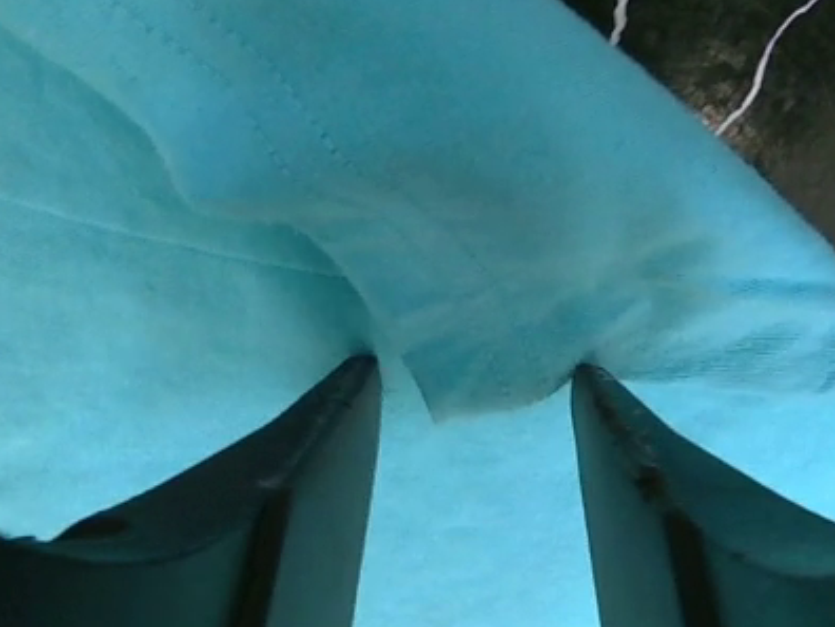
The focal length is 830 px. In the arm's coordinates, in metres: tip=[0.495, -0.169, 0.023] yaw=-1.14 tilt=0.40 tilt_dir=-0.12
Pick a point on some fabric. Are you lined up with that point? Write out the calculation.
Fabric: pixel (190, 119)
Spot straight below the gripper: (475, 380)
Gap right in the image ≈ -0.040 m
Gap up in the image ≈ 0.054 m
Image right, in the arm's axes = (cos(yaw), sin(yaw)) = (cos(-1.14), sin(-1.14)) = (0.418, -0.909)
Image up, in the arm's axes = (-sin(yaw), cos(yaw)) = (0.909, 0.418)
Move = gap right * image right + gap up * image up = -0.040 * (0.418, -0.909) + 0.054 * (0.909, 0.418) = (0.032, 0.059) m
Target = tip + move = (0.495, -0.169) + (0.032, 0.059) = (0.527, -0.110) m
Distance to move = sqrt(0.032^2 + 0.059^2) = 0.067 m
Lined up (within 0.02 m)? 0.067 >= 0.02, so no
